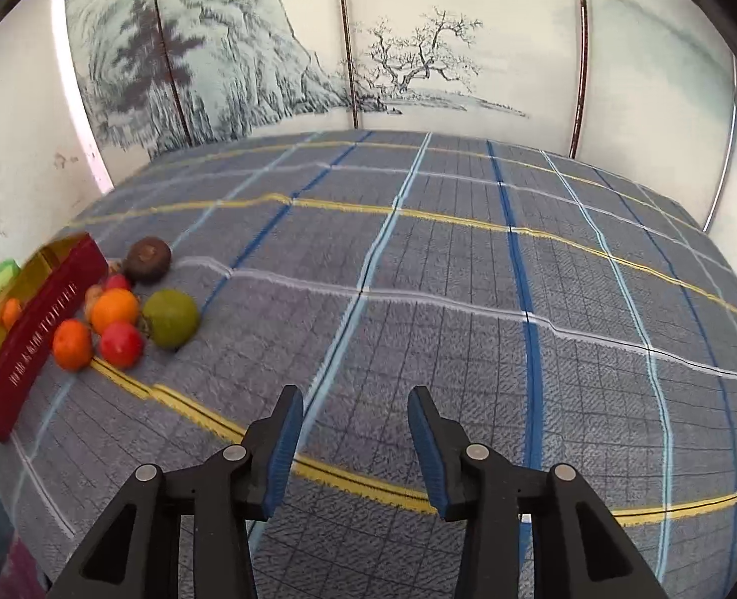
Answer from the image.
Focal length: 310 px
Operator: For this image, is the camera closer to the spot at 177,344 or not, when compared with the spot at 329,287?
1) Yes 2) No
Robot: 1
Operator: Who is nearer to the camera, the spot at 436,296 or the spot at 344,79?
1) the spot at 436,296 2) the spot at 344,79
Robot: 1
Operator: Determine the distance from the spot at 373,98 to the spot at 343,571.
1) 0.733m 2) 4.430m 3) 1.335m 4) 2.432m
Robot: 1
